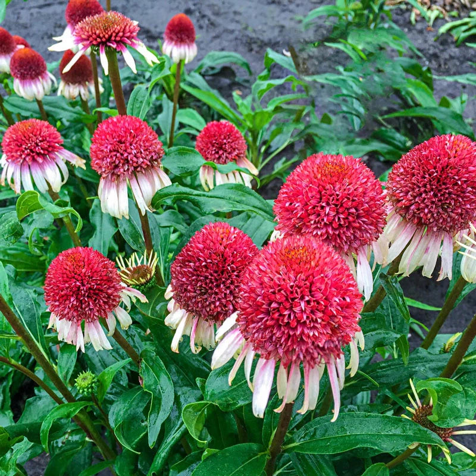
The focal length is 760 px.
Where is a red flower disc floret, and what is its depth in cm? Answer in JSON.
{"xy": [298, 301], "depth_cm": 31.2}
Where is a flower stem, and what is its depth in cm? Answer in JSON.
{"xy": [175, 101], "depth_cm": 68.0}
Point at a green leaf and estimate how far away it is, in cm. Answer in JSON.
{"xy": [359, 434], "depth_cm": 35.9}
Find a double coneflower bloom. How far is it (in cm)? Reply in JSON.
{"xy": [87, 297], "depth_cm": 40.5}
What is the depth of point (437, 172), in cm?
35.9
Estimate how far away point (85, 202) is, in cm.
69.7
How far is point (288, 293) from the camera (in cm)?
31.5
